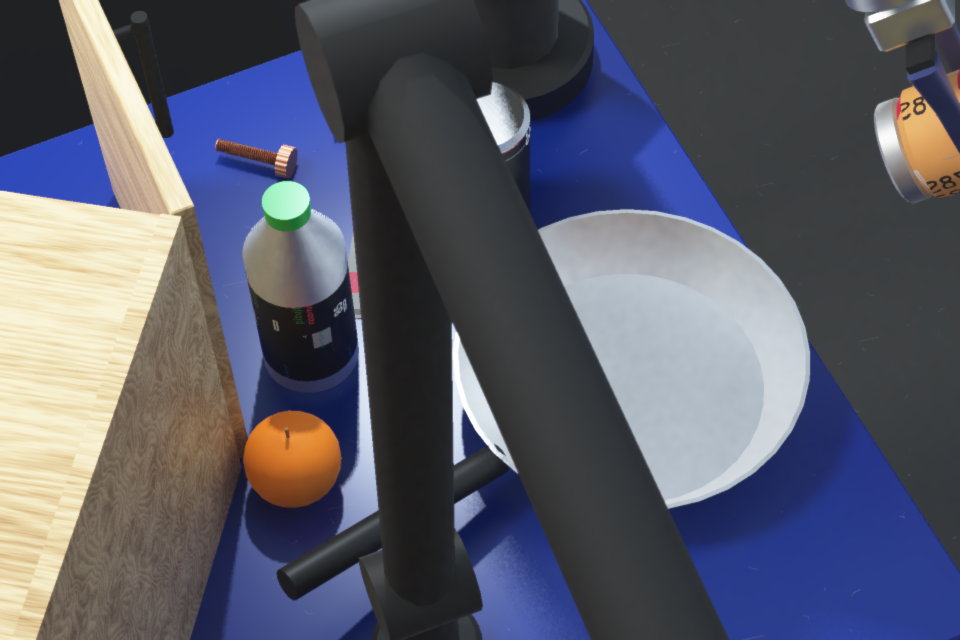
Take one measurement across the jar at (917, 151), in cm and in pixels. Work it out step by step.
True size ≈ 7.0 cm
Endpoints: (891, 99), (941, 198)
Size in the image = √((941 − 891)² + (198 − 99)²) = 111 px
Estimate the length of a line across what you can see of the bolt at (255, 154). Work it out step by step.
True size ≈ 6.3 cm
Endpoints: (216, 144), (295, 164)
Size in the image = √((295 − 216)² + (164 − 144)²) = 81 px
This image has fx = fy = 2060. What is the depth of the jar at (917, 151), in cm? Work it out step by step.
Distance from the camera = focal length × true size / size in the image = 2060 × 7.0 / 111 = 129.9 cm
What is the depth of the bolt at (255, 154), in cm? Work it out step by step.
Distance from the camera = focal length × true size / size in the image = 2060 × 6.3 / 81 = 160.2 cm
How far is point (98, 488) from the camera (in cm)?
108.1
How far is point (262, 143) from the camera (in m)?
1.550
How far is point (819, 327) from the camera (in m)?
2.527
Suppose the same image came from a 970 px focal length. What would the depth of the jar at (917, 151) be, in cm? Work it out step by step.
Distance from the camera = focal length × true size / size in the image = 970 × 7.0 / 111 = 61.2 cm
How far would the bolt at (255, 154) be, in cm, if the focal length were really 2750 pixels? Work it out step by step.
Distance from the camera = focal length × true size / size in the image = 2750 × 6.3 / 81 = 213.9 cm
